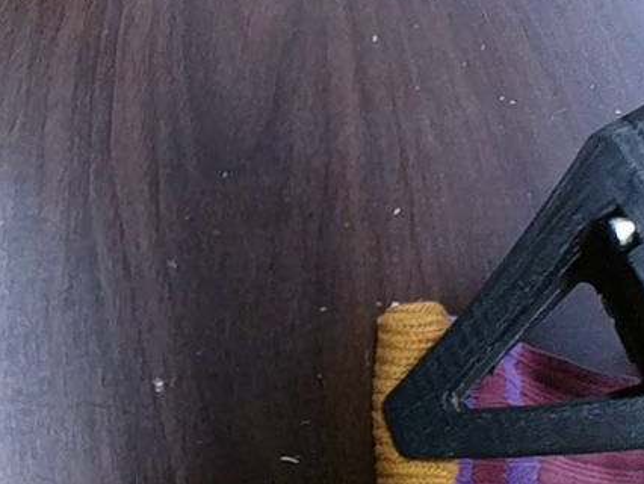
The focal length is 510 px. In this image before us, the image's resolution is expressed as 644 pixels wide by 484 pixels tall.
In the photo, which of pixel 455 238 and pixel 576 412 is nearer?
pixel 576 412

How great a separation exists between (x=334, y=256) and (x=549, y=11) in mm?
218

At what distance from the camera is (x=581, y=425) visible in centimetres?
8.2

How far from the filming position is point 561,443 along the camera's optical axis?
84 millimetres

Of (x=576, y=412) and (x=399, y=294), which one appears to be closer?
(x=576, y=412)

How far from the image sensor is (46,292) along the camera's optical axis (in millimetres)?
101

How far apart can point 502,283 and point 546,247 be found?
0.038 feet

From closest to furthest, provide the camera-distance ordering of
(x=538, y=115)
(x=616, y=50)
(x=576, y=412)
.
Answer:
(x=576, y=412) < (x=538, y=115) < (x=616, y=50)

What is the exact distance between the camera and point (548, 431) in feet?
0.282

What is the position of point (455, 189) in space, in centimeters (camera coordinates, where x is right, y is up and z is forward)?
(4.3, 1.7, 16.2)

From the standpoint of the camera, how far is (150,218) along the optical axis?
4.64 inches

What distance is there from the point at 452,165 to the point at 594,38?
187 mm

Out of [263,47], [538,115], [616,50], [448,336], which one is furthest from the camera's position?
[616,50]

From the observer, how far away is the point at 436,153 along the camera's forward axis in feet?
0.539

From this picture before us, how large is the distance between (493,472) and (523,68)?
6.76 inches

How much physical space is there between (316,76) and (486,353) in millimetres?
100

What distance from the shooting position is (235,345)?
115 mm

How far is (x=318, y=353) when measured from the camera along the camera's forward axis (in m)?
0.122

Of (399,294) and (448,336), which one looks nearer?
(448,336)

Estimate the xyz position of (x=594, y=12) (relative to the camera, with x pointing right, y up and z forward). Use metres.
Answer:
(0.181, 0.153, 0.285)

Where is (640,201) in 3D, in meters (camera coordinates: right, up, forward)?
(0.058, 0.008, 0.081)

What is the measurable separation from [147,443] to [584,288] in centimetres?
15.4

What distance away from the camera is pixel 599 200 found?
0.087m
